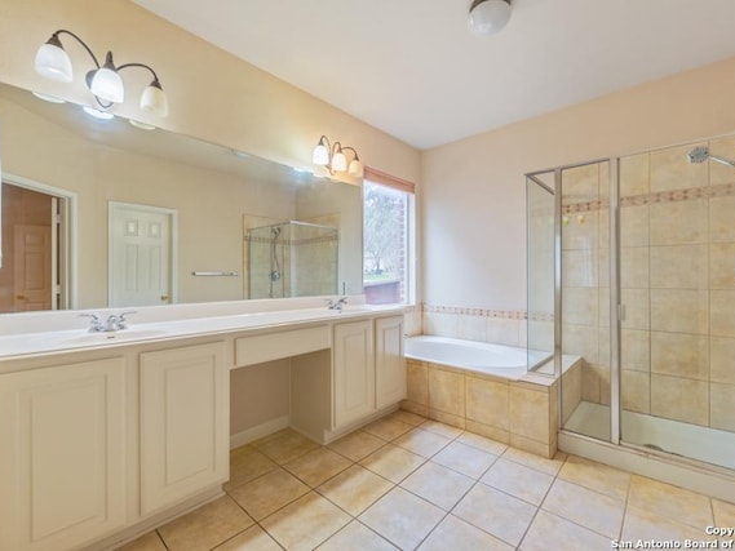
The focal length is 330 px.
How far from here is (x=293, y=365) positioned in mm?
2362

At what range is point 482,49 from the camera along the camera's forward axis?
197 centimetres

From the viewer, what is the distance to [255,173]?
222 cm

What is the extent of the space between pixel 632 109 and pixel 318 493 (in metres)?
3.24

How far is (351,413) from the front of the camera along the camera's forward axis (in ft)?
7.08

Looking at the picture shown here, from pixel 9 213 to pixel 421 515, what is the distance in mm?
2179

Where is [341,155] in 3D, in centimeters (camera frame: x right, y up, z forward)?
(-20, 96, 264)

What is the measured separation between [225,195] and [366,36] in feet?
4.11

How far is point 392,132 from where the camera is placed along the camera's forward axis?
3.16 m

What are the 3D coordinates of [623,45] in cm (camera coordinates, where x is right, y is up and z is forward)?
(153, 137, 190)

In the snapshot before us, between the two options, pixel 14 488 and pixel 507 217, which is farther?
pixel 507 217

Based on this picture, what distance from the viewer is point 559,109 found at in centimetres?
263

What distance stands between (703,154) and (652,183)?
46cm

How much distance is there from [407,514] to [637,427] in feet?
5.38

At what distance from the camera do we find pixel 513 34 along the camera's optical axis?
6.01 feet

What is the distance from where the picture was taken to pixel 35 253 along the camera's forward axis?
4.88 feet

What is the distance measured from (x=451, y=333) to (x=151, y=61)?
305 cm

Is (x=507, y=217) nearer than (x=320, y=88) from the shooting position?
No

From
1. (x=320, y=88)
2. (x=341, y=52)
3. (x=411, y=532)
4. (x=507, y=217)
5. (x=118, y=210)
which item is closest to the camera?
(x=411, y=532)

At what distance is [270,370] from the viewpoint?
2314mm

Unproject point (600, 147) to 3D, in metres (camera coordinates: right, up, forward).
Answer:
(1.81, 0.99, 2.47)

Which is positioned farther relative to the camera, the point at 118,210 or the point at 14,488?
the point at 118,210

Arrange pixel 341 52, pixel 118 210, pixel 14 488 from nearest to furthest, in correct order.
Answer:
pixel 14 488 < pixel 118 210 < pixel 341 52
